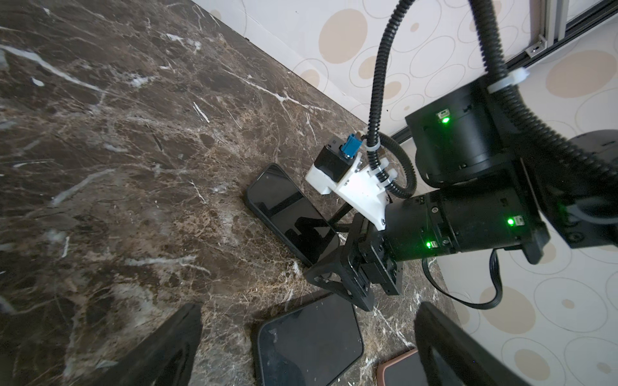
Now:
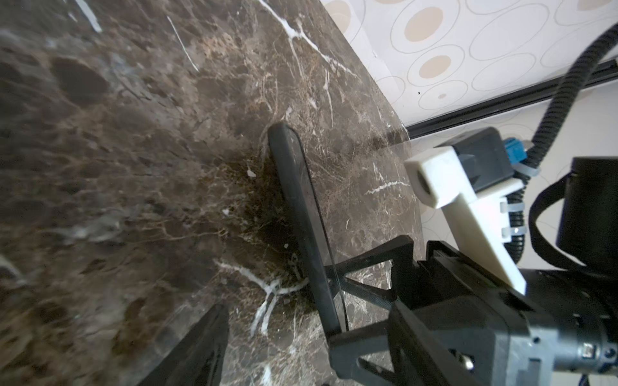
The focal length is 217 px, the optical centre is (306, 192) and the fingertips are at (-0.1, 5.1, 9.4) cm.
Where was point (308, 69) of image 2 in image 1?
[294, 115]
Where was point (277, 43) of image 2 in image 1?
[274, 107]
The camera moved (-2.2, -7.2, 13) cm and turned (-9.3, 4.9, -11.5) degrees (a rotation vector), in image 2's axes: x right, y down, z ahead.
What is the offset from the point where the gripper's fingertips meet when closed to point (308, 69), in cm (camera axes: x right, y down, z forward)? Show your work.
In image 1: (294, 115)
Lens distortion: small
Corrected for the turn = (294, 115) rotated by (9.3, -4.9, 11.5) degrees = (294, 69)
Disparity in x = 294 - 308 = -14 px
Pixels from centre = 294 - 306 = -12 px
Depth = (focal length * move right - pixels from centre * move ahead) / disparity = (217 * (-2.2) - (-12) * 13) / (-14) = (-477.4 - (-156)) / (-14) = -321.4 / (-14) = 23.0 cm
Right of the camera ≈ 0.2 cm
Down from the camera ≈ -12.4 cm
From the fingertips = (right, down, depth) - fingertips = (0.2, -12.4, 23.0) - (-0.1, 5.1, 9.4) = (0.3, -17.5, 13.6) cm
If I closed now, would that point be between the fingertips? no
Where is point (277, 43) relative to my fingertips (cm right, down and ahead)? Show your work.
In image 1: (274, 107)
Lens distortion: small
Corrected for the turn = (274, 107) rotated by (9.3, -4.9, 11.5) degrees = (275, 55)
Disparity in y = 55 - 43 = 12 px
Pixels from centre = 55 - 192 = -137 px
Depth = (focal length * move down - pixels from centre * move ahead) / disparity = (217 * (-7.2) - (-137) * 13) / 12 = (-1562.4 - (-1781)) / 12 = 218.6 / 12 = 18.2 cm
Right of the camera ≈ -2.4 cm
Down from the camera ≈ -11.7 cm
From the fingertips = (right, down, depth) - fingertips = (-2.4, -11.7, 18.2) - (-0.1, 5.1, 9.4) = (-2.3, -16.8, 8.8) cm
If I closed now, would that point be between the fingertips? no
